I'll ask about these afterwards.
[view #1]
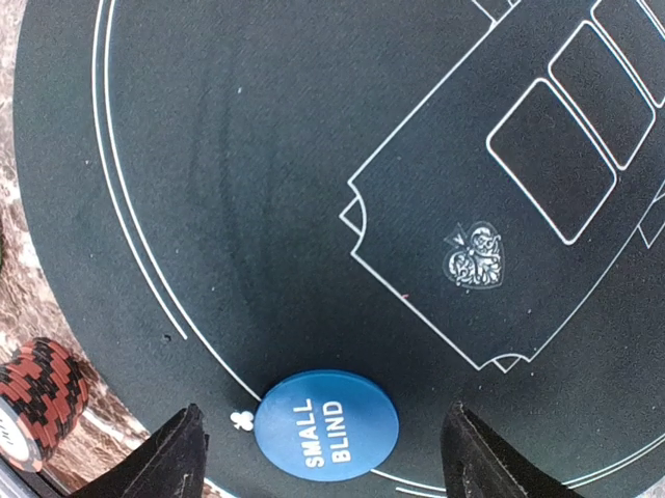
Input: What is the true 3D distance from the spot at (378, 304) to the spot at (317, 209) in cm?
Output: Roughly 3.3 centimetres.
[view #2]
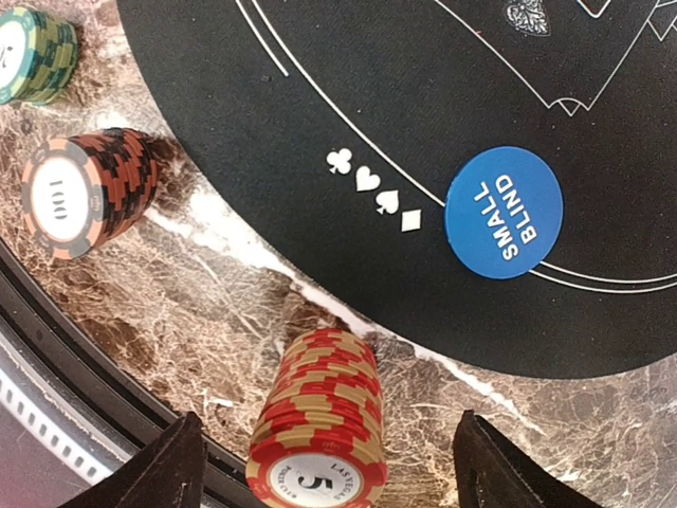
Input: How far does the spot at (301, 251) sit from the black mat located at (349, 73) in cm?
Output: Roughly 6.5 centimetres.
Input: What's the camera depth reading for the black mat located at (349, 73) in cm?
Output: Roughly 11.2 centimetres.
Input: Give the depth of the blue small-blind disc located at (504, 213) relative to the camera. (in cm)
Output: Roughly 12.0 centimetres.
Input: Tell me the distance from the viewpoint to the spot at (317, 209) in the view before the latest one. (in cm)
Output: Roughly 9.8 centimetres.
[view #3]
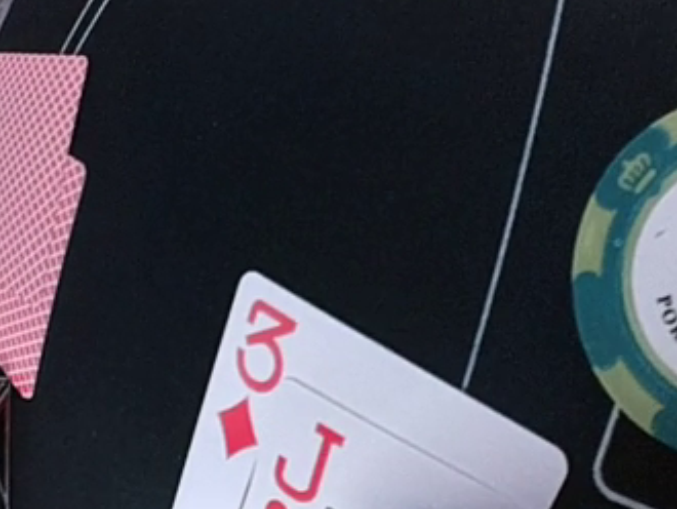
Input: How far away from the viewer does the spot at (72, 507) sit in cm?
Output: Roughly 15.2 centimetres.
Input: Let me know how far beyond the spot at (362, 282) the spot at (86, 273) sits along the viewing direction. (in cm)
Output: Roughly 4.7 centimetres.
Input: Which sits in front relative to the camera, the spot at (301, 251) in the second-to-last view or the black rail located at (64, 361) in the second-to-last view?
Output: The spot at (301, 251) in the second-to-last view.
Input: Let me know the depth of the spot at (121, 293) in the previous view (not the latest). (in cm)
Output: Roughly 14.1 centimetres.
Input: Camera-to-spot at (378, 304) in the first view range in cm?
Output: Roughly 10.3 centimetres.
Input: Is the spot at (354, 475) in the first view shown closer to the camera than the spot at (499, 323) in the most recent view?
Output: No.
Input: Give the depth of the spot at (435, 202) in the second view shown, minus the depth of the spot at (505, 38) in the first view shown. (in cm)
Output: 3.7 centimetres.
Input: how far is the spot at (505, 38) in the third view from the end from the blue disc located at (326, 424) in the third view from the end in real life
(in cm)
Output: Roughly 13.5 centimetres.
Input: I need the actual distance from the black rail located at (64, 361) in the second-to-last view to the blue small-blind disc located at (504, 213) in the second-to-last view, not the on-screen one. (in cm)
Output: Roughly 22.1 centimetres.
